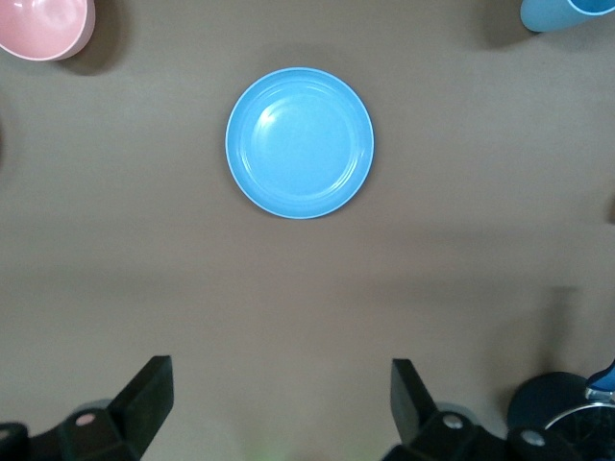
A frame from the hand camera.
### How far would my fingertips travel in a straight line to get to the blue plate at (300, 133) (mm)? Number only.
396

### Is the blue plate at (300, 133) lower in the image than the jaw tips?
no

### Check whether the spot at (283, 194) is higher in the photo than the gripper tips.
yes

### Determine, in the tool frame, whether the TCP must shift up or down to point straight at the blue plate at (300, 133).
up

